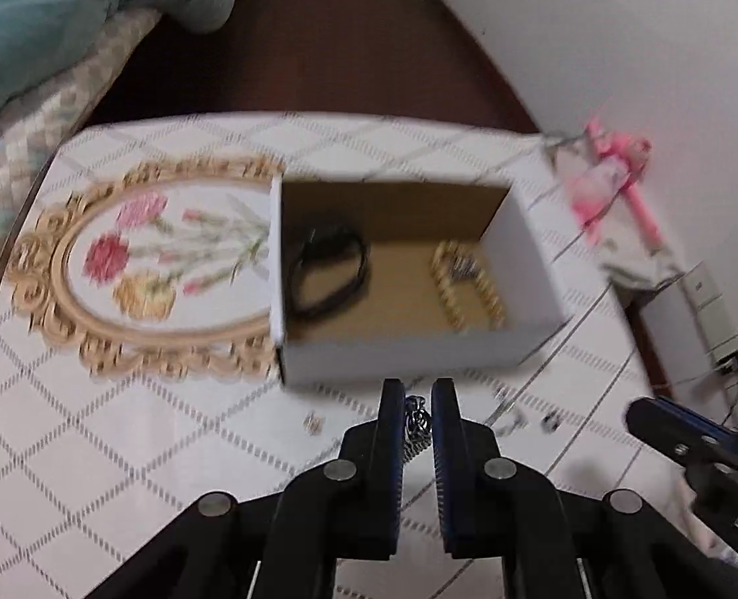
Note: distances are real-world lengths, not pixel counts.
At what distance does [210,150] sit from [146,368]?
21.4 cm

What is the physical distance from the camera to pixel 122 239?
0.288m

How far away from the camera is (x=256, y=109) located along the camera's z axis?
3.448ft

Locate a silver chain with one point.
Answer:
(416, 429)

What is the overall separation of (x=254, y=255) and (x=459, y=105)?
1.167 m

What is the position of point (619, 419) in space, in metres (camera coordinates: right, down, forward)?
(0.199, 0.100, 0.274)

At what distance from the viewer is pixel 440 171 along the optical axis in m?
0.381

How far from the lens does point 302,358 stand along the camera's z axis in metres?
0.214

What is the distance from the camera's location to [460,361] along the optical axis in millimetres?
260

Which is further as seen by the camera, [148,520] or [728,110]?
[728,110]

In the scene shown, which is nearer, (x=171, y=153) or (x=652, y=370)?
(x=171, y=153)

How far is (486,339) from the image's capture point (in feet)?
0.756

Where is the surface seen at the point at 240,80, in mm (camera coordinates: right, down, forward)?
(-426, -686, 1118)

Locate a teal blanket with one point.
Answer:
(48,20)

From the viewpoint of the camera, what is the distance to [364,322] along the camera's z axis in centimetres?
28.5

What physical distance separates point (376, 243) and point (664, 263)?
0.719 meters

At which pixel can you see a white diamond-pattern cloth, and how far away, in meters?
(146,429), 0.225 meters

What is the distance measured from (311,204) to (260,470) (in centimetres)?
17.7

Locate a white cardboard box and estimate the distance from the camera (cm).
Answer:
[399, 354], 22.7 cm

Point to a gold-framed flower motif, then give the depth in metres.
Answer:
(146, 258), 0.284 metres

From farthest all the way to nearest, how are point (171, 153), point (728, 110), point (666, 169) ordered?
point (666, 169)
point (728, 110)
point (171, 153)

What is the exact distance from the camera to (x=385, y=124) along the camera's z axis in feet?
1.333

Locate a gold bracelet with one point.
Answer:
(469, 292)
